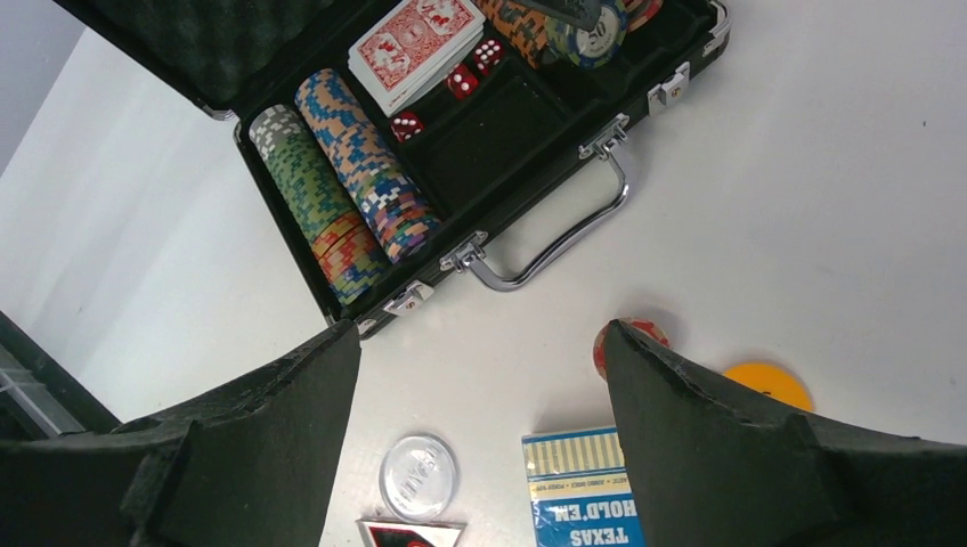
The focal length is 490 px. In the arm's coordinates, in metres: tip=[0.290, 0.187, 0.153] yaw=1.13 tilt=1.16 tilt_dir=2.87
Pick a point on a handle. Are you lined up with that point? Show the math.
Handle: at (606, 147)
Spot straight below the gripper: (575, 359)
Offset right in the picture ≈ 0.027 m
Offset up in the picture ≈ 0.116 m
Picture right, in the arm's axes = (cos(yaw), sin(yaw)) = (cos(1.13), sin(1.13)) = (0.427, 0.904)
Picture up, in the arm's axes = (-sin(yaw), cos(yaw)) = (-0.904, 0.427)
Move = offset right × picture right + offset up × picture up = 0.027 × (0.427, 0.904) + 0.116 × (-0.904, 0.427) = (-0.093, 0.074) m
New position = tip + move = (0.290, 0.187) + (-0.093, 0.074) = (0.197, 0.261) m
Distance to move = √((-0.093)² + 0.074²) = 0.119 m
Lined up (within 0.02 m)? 0.119 ≥ 0.02, so no
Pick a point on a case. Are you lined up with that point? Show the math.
Case: at (233, 50)
Spot straight below the gripper: (575, 359)
Offset right in the picture ≈ -0.230 m
Offset up in the picture ≈ 0.223 m
Picture right, in the arm's axes = (cos(yaw), sin(yaw)) = (cos(1.13), sin(1.13)) = (0.427, 0.904)
Picture up, in the arm's axes = (-sin(yaw), cos(yaw)) = (-0.904, 0.427)
Move = offset right × picture right + offset up × picture up = -0.230 × (0.427, 0.904) + 0.223 × (-0.904, 0.427) = (-0.300, -0.113) m
New position = tip + move = (0.290, 0.187) + (-0.300, -0.113) = (-0.010, 0.074) m
Distance to move = √((-0.300)² + (-0.113)²) = 0.321 m
Lined up (within 0.02 m)? 0.321 ≥ 0.02, so no
